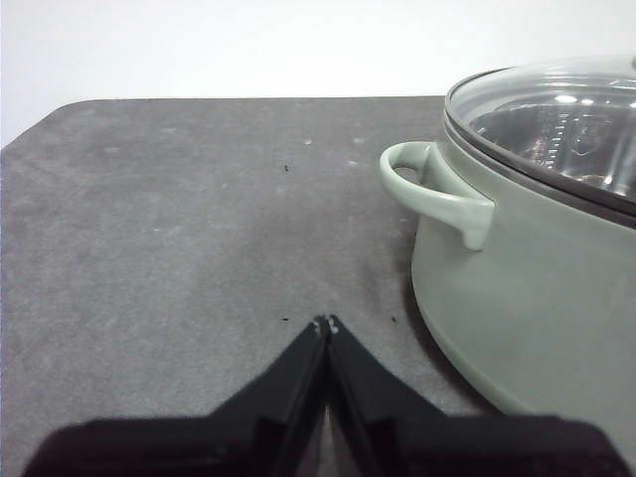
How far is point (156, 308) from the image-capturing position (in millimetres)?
314

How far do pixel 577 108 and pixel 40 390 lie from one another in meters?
0.384

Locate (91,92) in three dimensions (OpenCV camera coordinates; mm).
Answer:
(-369, -231, 717)

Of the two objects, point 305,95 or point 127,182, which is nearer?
point 127,182

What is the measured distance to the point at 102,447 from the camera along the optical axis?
53 millimetres

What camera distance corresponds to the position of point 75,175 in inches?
19.28

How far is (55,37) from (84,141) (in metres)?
0.221

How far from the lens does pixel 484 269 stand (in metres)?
0.205

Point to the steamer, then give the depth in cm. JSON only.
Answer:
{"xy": [526, 298], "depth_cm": 19.2}

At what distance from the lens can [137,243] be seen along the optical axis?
0.380 m

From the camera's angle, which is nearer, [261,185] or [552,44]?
[261,185]

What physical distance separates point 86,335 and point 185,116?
442 mm

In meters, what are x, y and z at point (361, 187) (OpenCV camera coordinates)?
(0.037, -0.054, 0.469)

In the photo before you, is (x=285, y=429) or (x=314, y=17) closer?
(x=285, y=429)

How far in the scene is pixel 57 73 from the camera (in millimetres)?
695

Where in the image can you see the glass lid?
(556,109)

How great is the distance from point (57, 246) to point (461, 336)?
329 mm

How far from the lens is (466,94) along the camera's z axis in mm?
276

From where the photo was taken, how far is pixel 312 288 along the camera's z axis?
0.331m
